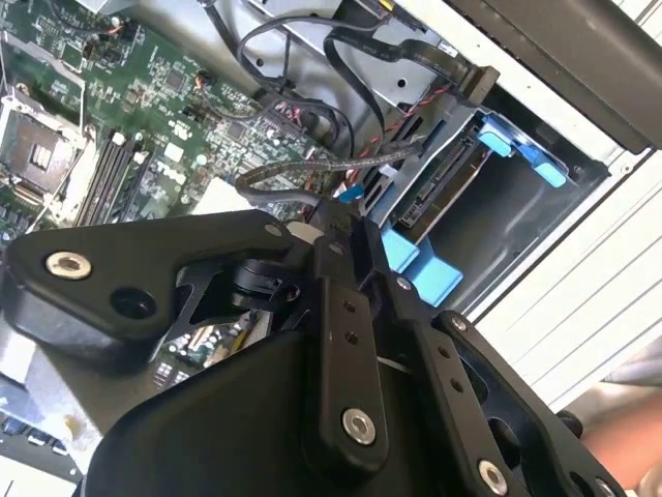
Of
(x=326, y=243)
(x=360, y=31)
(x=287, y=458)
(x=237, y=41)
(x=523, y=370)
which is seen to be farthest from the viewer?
(x=523, y=370)

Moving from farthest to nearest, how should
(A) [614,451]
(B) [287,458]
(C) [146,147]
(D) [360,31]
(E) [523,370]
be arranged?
1. (A) [614,451]
2. (E) [523,370]
3. (C) [146,147]
4. (D) [360,31]
5. (B) [287,458]

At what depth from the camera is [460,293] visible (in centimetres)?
24.6

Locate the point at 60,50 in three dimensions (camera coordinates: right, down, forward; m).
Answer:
(-0.207, -0.152, 0.311)

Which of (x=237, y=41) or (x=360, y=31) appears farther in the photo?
(x=237, y=41)

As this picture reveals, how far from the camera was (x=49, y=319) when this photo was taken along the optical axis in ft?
0.203

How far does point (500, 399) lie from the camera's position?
3.91 inches

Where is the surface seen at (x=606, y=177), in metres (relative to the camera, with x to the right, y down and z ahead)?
(0.128, -0.032, 0.187)

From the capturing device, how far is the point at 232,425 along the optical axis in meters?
0.063

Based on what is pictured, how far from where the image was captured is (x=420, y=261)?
0.234m

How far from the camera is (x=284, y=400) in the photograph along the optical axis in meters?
0.072

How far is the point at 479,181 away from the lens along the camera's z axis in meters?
0.302

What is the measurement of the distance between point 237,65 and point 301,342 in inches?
11.46

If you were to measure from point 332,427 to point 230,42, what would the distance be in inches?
12.47

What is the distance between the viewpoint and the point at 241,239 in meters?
0.103

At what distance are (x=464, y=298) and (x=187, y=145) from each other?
24.8 cm

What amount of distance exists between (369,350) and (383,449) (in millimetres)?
22

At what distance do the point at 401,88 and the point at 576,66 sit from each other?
9.5 centimetres

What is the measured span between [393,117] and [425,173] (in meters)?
0.074

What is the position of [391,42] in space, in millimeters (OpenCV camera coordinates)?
(34, -114, 227)

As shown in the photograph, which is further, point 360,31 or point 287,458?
point 360,31

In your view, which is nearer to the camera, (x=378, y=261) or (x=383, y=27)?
(x=378, y=261)

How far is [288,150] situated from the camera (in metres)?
0.336
